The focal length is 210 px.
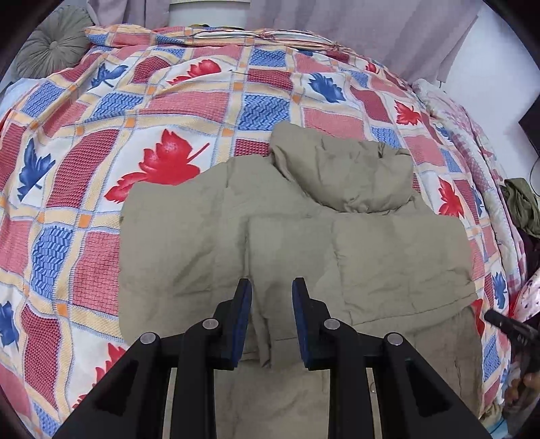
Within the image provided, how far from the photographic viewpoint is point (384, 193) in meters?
0.266

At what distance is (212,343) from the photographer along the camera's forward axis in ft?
0.234

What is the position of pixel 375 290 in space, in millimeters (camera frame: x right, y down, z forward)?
(114, 66, 204)

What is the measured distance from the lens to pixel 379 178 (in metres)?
0.268

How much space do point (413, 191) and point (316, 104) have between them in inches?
10.37

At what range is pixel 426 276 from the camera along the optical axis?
0.226 metres

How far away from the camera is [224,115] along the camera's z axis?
0.304 m

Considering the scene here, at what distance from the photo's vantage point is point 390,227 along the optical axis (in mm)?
243

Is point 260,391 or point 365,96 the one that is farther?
point 365,96

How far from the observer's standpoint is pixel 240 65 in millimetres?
382

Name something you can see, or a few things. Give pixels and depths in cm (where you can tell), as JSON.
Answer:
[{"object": "dark green garment", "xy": [521, 202]}, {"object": "beige padded hooded jacket", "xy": [337, 243], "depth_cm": 21.8}, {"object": "round grey-green cushion", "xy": [50, 41]}]

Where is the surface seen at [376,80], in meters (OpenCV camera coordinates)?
(0.353, -0.509, 0.505)

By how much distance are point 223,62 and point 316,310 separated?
0.523 m

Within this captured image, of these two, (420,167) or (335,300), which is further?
(420,167)

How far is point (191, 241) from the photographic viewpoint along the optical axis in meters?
0.183

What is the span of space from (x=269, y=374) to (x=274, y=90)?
446 millimetres

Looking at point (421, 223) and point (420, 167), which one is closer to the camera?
point (421, 223)

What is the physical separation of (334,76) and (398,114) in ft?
0.748
